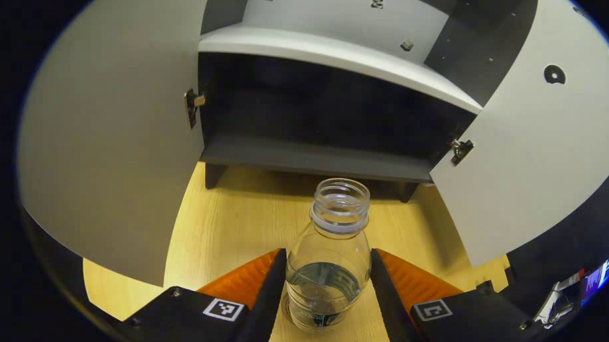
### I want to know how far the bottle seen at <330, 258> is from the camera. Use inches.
4.4

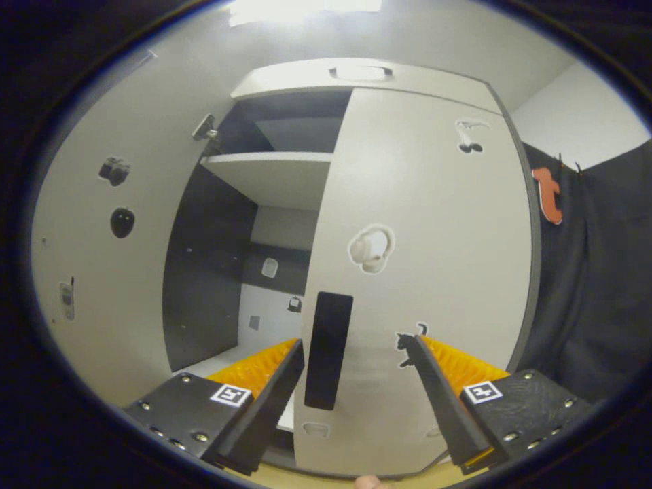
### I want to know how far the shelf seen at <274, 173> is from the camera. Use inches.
13.4

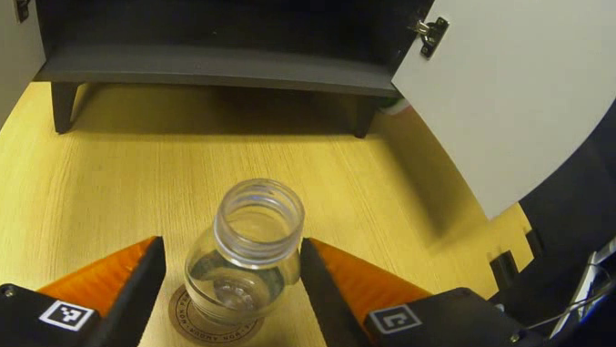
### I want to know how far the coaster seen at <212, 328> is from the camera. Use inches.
8.3

